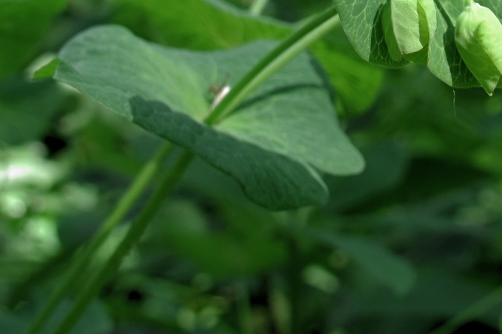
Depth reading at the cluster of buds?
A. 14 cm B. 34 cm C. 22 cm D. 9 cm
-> A.
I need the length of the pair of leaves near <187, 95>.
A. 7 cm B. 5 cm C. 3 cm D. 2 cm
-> B.
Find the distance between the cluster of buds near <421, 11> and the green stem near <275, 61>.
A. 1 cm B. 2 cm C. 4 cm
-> C.
